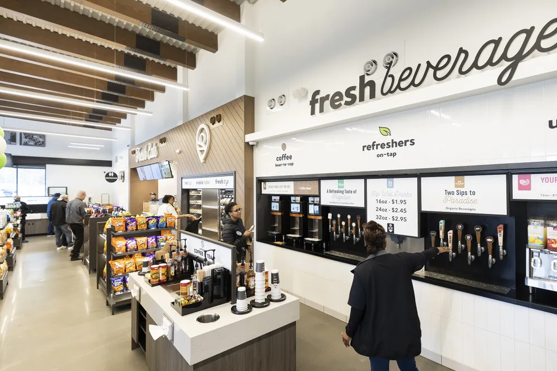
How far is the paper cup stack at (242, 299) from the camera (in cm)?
218.8
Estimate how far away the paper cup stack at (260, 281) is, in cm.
229.1
